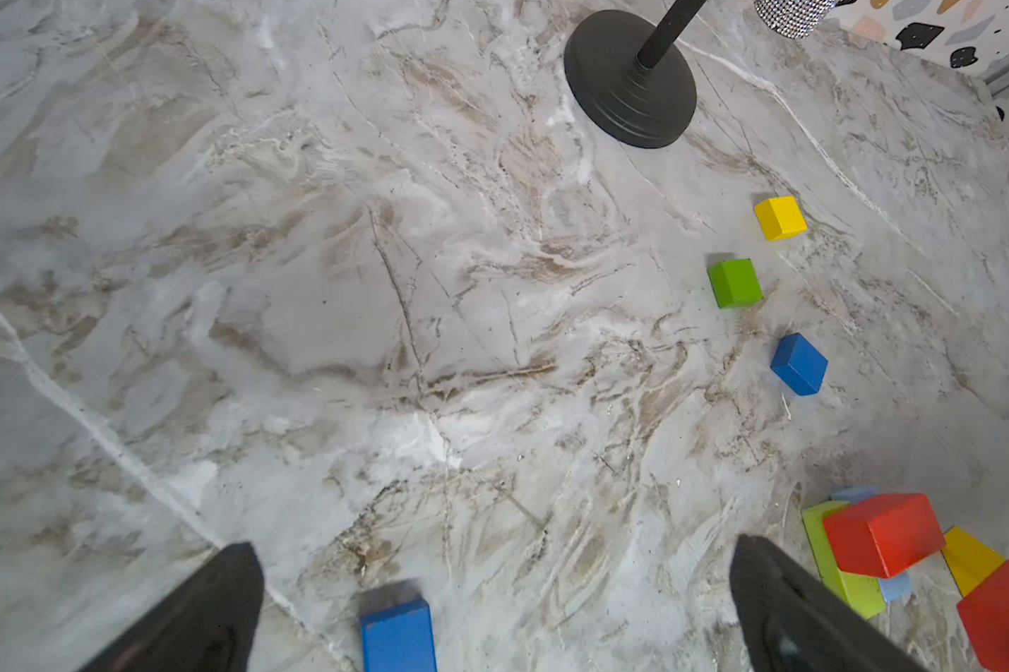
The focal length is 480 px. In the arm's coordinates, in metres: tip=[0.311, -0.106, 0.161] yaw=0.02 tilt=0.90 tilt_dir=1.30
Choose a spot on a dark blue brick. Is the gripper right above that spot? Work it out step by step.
Dark blue brick: at (399, 648)
Spot straight below the gripper: (385, 540)
Offset right in the image: about 0.008 m
Offset up in the image: about -0.039 m
Image right, in the arm's axes = (cos(yaw), sin(yaw)) = (cos(0.02), sin(0.02)) = (1.000, 0.020)
Image up, in the arm's axes = (-sin(yaw), cos(yaw)) = (-0.020, 1.000)
Move = offset right * image right + offset up * image up = 0.008 * (1.000, 0.020) + (-0.039) * (-0.020, 1.000) = (0.009, -0.039) m
New position = tip + move = (0.311, -0.106) + (0.009, -0.039) = (0.320, -0.145) m
Distance to move = sqrt(0.009^2 + (-0.039)^2) = 0.040 m
Lined up (within 0.02 m)? 0.040 >= 0.02, so no
